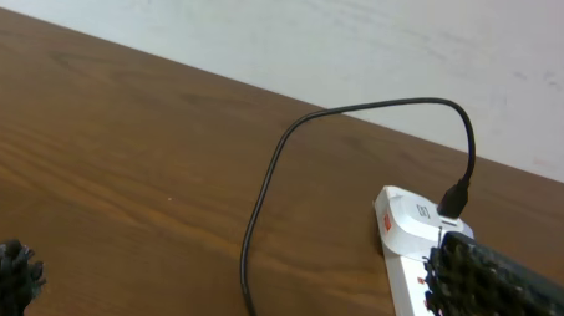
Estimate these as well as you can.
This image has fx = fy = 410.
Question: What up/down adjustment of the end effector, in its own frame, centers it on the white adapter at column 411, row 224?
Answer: Down 136 mm

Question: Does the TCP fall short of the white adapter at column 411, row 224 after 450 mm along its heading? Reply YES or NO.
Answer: NO

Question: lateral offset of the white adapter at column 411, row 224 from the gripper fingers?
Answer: Right 150 mm

